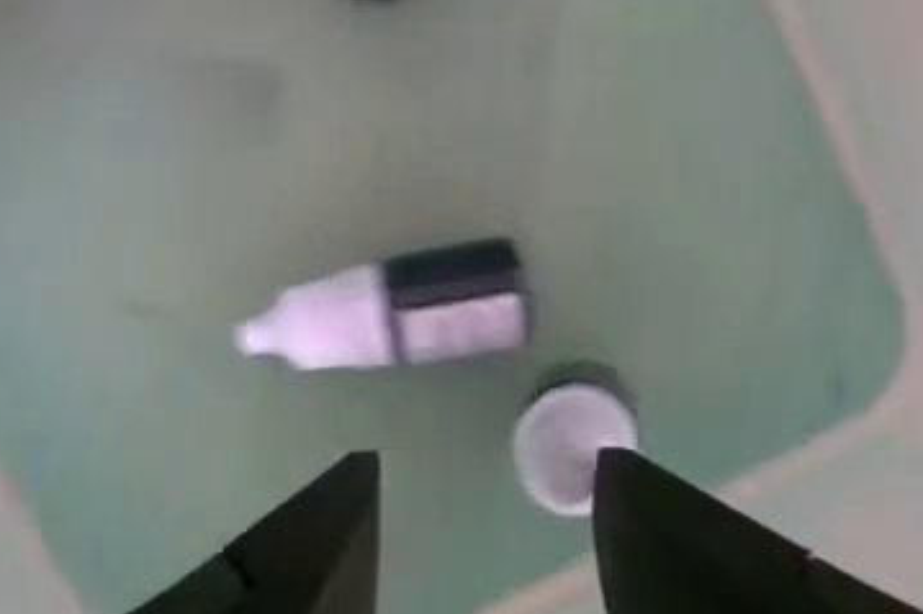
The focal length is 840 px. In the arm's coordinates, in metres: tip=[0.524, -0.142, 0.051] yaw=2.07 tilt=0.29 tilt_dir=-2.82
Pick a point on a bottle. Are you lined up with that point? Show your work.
Bottle: pixel (430, 307)
Spot straight below the gripper: (460, 433)
Gap right in the picture ≈ -0.006 m
Gap up in the picture ≈ 0.024 m
Picture right, in the arm's axes = (cos(yaw), sin(yaw)) = (cos(2.07), sin(2.07)) = (-0.479, 0.878)
Picture up, in the arm's axes = (-sin(yaw), cos(yaw)) = (-0.878, -0.479)
Move = gap right × picture right + gap up × picture up = -0.006 × (-0.479, 0.878) + 0.024 × (-0.878, -0.479) = (-0.018, -0.017) m
New position = tip + move = (0.524, -0.142) + (-0.018, -0.017) = (0.506, -0.159) m
Distance to move = √((-0.018)² + (-0.017)²) = 0.025 m
Lined up (within 0.02 m)? 0.025 ≥ 0.02, so no
